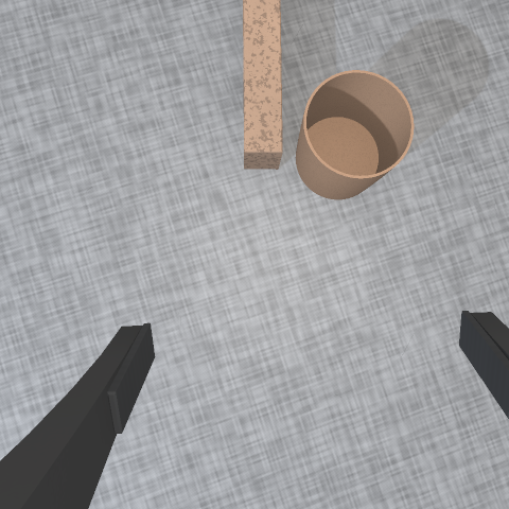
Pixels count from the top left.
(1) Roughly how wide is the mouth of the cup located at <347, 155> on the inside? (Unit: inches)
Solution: 3
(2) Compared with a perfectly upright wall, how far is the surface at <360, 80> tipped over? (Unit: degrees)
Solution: 1
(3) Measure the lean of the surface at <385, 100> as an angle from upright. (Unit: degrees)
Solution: 1
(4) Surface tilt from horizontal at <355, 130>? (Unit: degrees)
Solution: 0
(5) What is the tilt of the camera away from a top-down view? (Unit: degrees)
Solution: 6
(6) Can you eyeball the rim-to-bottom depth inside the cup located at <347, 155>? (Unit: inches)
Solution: 3
